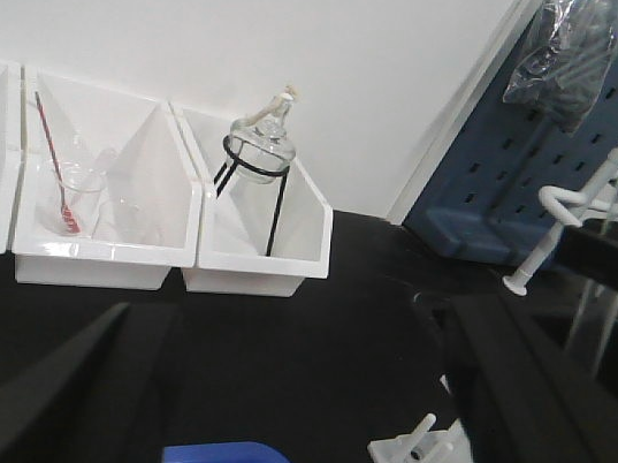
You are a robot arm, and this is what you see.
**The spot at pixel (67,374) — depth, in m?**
0.086m.

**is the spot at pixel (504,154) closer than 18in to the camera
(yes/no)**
No.

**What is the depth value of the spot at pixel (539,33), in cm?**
75.6cm.

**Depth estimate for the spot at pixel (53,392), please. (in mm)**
81mm.

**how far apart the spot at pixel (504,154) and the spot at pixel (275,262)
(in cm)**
51.4cm.

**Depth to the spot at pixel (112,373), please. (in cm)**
9.2cm.

